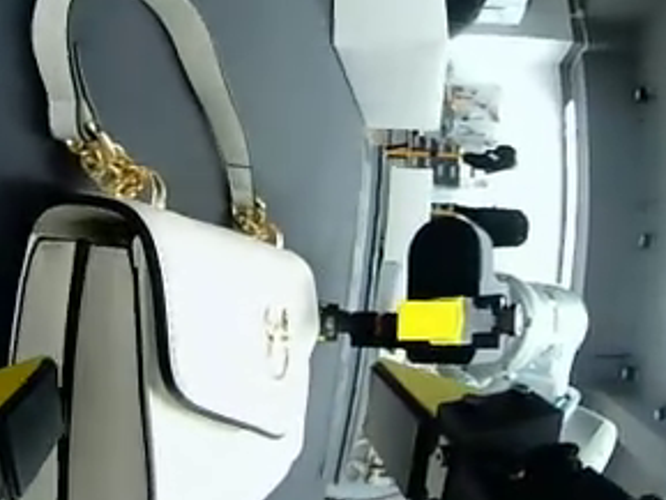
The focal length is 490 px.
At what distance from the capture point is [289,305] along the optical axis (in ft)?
0.812

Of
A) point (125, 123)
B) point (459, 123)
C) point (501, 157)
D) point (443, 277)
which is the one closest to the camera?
point (125, 123)

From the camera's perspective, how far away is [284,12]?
38.3 centimetres

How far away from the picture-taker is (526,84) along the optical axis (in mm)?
5381

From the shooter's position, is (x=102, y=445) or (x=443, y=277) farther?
(x=443, y=277)

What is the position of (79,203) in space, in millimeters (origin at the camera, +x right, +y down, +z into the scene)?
(-72, -12, 125)

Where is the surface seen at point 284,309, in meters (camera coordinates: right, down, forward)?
(-0.023, 0.030, 0.239)

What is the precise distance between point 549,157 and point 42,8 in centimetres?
588.8

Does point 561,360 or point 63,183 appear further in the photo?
point 561,360

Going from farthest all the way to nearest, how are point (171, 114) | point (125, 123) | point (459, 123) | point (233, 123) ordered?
1. point (459, 123)
2. point (233, 123)
3. point (171, 114)
4. point (125, 123)

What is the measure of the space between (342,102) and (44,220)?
0.581 meters

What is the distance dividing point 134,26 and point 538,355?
1.507 feet

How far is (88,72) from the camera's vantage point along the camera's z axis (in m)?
0.155

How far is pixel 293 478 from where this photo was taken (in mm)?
598

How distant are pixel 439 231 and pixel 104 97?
0.297 metres

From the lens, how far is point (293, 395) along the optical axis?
0.250 m

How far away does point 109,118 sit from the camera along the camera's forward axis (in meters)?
0.172

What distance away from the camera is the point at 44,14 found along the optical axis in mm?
120

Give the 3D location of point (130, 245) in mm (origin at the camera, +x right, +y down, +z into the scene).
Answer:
(-55, -1, 126)

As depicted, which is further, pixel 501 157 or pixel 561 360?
pixel 501 157

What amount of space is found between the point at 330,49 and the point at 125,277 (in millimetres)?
515

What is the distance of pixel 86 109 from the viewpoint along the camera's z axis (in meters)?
0.137

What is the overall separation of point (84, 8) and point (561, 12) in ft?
19.645
